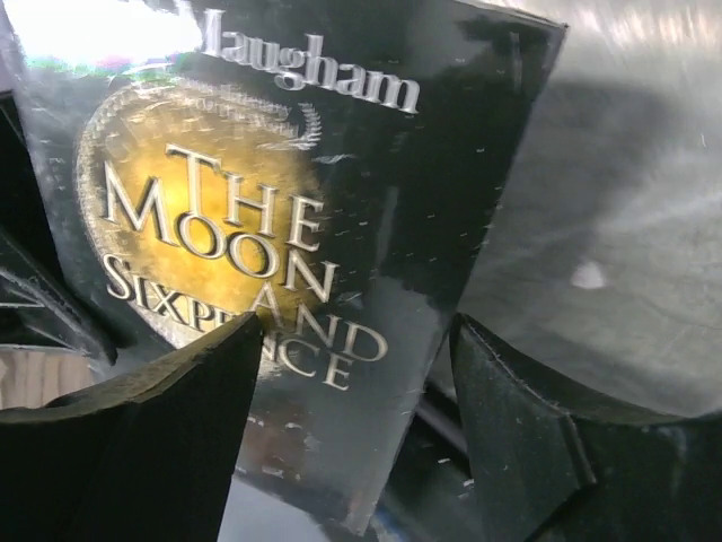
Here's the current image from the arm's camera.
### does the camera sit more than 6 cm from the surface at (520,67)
yes

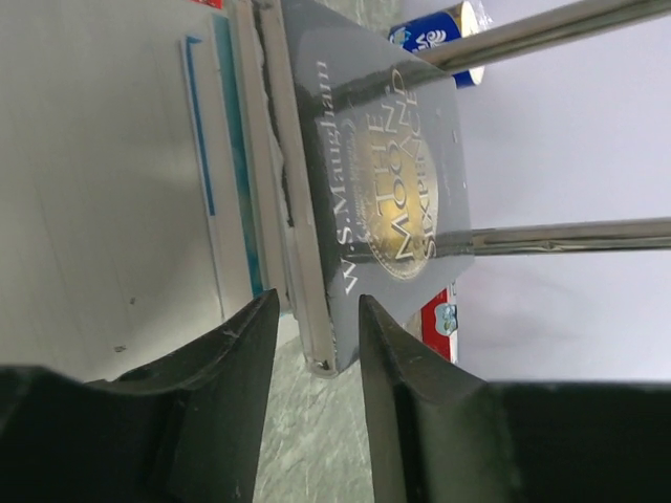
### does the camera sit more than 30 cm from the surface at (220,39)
no

